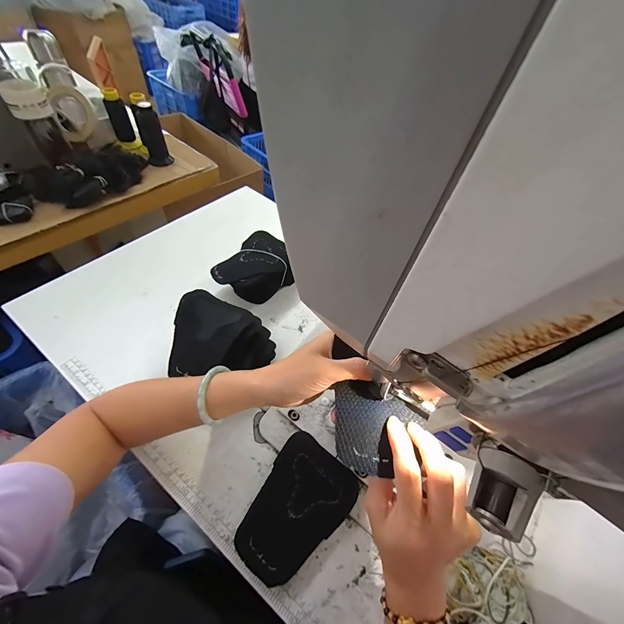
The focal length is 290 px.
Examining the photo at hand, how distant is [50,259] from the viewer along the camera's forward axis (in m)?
0.604

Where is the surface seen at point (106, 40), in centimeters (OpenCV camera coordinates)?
(-136.9, -181.2, 192.5)

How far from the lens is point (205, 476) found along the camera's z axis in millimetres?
360

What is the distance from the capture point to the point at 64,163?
0.567 meters

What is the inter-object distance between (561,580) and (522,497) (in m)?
0.330

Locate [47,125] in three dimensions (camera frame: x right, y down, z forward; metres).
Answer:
(-0.522, -0.369, 0.571)

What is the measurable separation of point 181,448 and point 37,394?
0.423 meters

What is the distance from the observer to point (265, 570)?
0.999 feet

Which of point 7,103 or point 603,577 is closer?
point 603,577

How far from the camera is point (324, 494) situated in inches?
13.57

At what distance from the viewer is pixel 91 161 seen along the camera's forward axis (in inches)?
22.60

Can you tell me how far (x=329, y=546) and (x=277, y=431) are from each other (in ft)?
0.464

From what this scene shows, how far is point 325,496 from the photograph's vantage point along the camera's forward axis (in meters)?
0.344

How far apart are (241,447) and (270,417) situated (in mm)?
53

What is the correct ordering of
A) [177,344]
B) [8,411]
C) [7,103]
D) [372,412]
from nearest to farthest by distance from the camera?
[372,412], [177,344], [7,103], [8,411]

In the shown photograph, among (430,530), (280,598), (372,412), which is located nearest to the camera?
(430,530)

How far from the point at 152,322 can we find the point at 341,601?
47.8 centimetres

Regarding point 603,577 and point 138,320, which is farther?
point 138,320

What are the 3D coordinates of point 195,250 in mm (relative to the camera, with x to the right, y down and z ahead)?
(-226, -119, 560)

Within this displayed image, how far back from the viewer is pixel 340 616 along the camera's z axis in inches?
11.88

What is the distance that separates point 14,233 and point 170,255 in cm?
27.8

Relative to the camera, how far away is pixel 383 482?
23.0 cm

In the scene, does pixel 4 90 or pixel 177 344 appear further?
pixel 4 90
